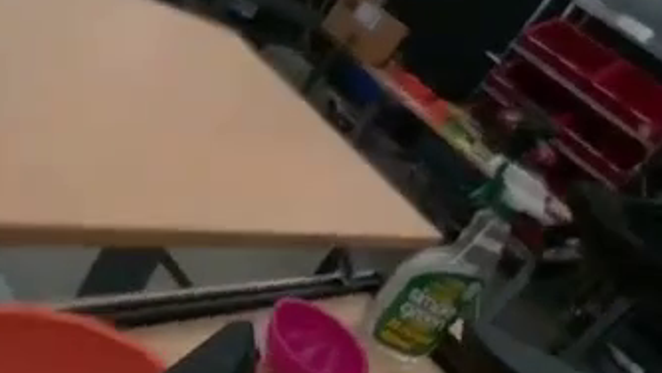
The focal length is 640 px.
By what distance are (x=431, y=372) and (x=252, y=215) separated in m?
0.317

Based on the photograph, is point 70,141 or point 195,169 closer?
point 70,141

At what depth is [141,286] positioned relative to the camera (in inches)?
25.35

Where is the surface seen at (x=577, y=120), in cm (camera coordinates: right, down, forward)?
(190.8, -50.5, 508.9)

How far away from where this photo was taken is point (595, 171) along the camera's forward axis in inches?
195.98

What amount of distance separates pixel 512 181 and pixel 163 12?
0.921 m

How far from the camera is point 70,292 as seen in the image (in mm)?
595

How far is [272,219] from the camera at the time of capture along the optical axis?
0.842 m

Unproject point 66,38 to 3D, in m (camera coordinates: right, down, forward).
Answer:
(-0.384, -0.213, 0.935)

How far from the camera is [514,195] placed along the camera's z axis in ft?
2.438

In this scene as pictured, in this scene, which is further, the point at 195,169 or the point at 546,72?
the point at 546,72

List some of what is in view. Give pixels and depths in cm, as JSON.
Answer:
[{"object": "small magenta bowl", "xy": [316, 346], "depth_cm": 67.9}]

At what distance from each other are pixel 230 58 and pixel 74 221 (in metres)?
0.865

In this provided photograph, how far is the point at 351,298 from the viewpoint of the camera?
0.885 meters

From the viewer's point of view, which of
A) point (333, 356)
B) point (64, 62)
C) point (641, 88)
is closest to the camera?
point (333, 356)

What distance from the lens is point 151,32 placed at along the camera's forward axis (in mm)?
1219

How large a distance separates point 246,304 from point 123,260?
0.140 metres

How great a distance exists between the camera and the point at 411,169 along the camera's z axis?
4.272 m
